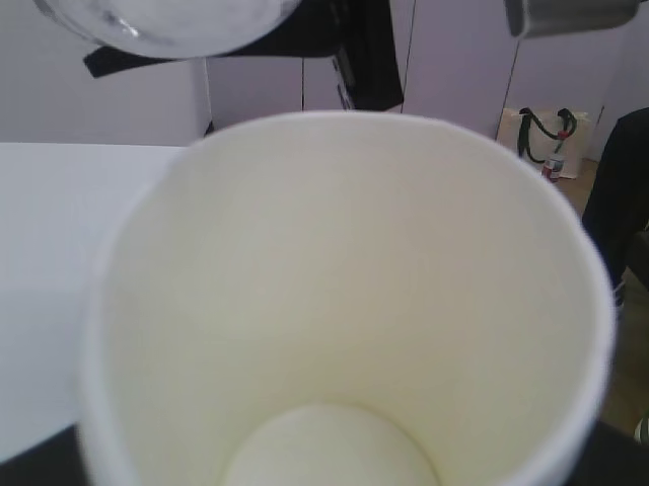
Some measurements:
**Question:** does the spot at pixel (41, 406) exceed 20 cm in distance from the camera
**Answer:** yes

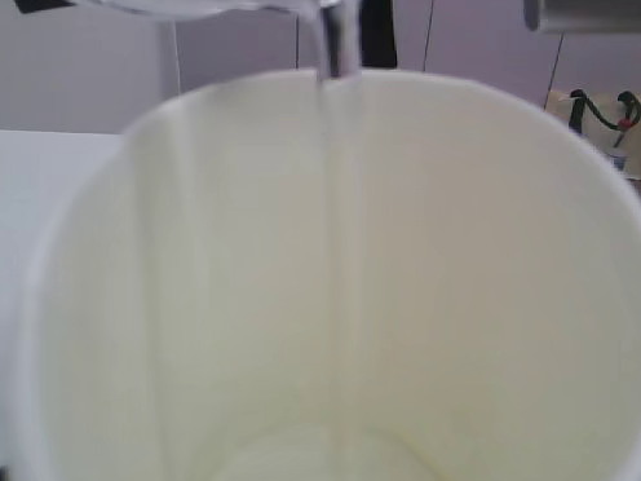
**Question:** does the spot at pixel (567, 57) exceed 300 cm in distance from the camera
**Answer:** no

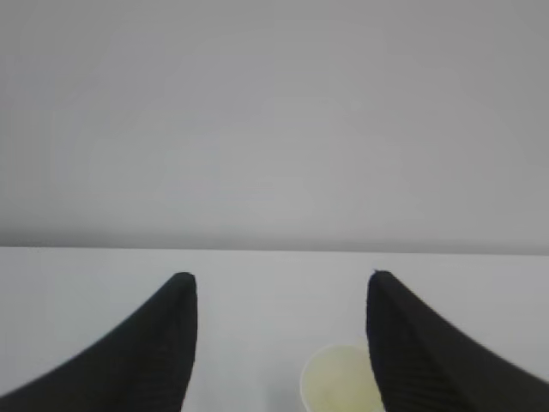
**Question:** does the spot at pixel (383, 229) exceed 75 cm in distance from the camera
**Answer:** no

